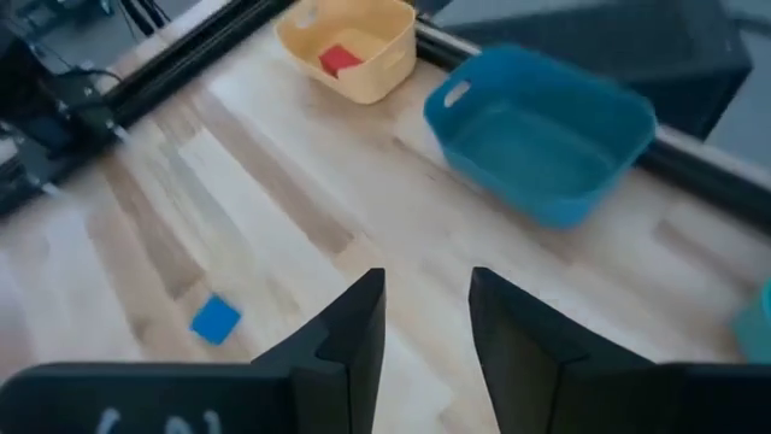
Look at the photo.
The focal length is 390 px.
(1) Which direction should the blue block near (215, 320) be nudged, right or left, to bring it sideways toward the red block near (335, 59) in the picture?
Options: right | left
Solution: right
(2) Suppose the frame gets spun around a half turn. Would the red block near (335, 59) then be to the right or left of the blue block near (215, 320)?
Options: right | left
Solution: left
